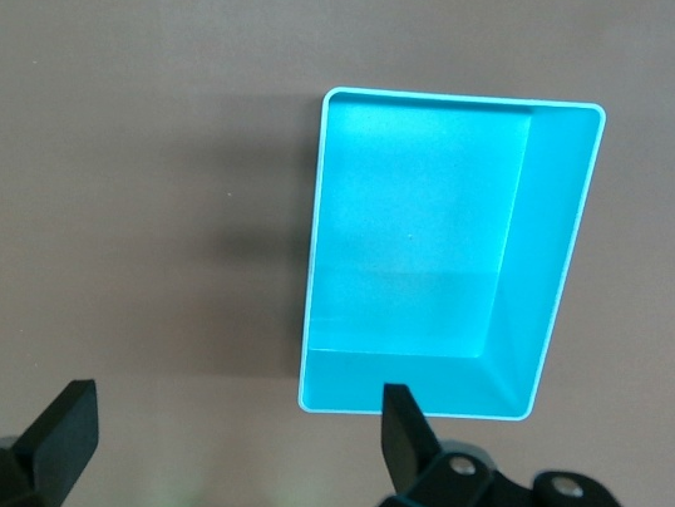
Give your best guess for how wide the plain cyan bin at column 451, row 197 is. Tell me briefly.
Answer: Something like 252 mm.
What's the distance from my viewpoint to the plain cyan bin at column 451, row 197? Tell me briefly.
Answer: The camera is 530 mm from the plain cyan bin at column 451, row 197.
